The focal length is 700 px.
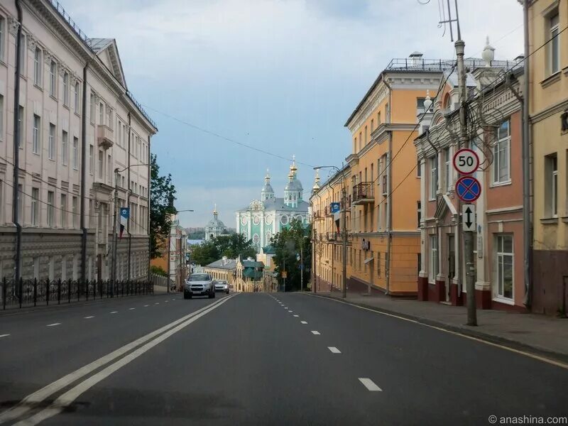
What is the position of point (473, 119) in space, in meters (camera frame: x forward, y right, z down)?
(24.95, 6.81, -3.35)

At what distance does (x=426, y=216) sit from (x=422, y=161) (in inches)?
107

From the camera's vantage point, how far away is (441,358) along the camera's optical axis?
11414mm

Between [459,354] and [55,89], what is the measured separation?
105 ft

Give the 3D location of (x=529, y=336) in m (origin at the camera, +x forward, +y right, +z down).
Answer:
(13.99, 4.93, 2.49)

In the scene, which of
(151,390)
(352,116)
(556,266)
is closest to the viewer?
(151,390)

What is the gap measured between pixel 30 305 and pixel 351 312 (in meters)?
13.6

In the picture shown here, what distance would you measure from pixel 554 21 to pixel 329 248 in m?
54.1

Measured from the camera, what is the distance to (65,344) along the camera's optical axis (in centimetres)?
1324

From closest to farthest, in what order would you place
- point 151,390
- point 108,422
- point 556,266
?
point 108,422 → point 151,390 → point 556,266

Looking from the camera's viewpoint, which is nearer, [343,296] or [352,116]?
[343,296]

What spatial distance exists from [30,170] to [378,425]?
31.2 meters

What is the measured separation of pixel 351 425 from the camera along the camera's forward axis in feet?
21.4

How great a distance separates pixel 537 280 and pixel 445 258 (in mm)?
10039

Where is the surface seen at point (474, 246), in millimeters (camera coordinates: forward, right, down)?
(26422, 7238, 1254)

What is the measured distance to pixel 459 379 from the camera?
9.26 m

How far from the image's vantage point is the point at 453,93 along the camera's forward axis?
94.3ft

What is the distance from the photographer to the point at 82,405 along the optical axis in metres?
7.37

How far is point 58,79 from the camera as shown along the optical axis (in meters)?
39.0

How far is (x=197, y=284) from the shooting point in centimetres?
4491

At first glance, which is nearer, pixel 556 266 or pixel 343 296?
pixel 556 266

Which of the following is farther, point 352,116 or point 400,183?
point 352,116

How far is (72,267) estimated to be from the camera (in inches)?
1651
